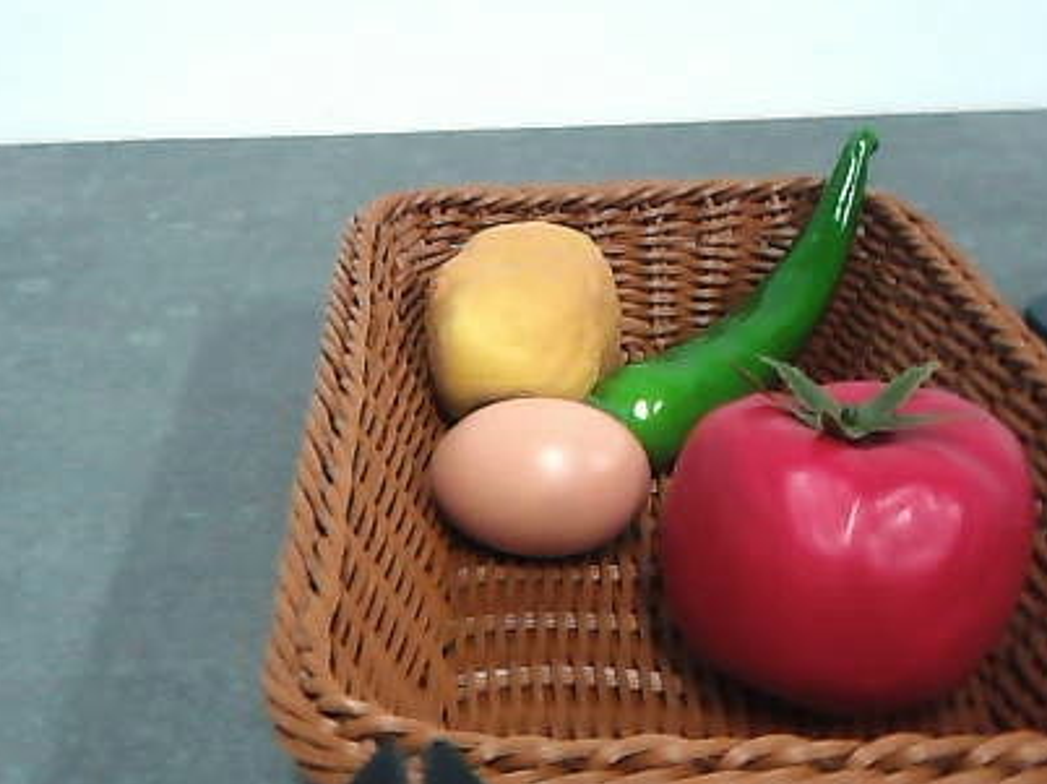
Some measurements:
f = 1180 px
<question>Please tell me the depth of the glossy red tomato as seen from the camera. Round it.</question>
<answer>0.24 meters</answer>
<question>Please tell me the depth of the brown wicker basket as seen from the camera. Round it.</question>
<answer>0.26 meters</answer>
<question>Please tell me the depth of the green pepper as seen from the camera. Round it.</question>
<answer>0.38 meters</answer>
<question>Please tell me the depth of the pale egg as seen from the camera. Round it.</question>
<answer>0.31 meters</answer>
